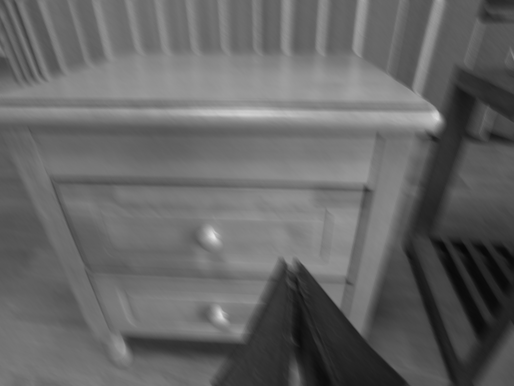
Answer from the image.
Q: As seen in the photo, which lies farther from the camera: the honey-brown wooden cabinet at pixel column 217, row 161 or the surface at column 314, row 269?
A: surface at column 314, row 269
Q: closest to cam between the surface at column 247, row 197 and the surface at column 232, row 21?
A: surface at column 247, row 197
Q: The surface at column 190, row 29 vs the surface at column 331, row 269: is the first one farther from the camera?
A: Yes.
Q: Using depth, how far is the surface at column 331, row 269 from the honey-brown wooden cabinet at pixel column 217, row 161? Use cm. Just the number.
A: 21.3
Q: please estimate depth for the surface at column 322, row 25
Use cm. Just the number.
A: 138.6
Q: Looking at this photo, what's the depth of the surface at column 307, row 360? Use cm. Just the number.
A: 7.5
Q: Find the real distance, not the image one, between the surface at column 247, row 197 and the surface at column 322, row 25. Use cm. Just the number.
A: 129.6
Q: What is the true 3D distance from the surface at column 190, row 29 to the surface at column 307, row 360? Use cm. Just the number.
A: 160.4
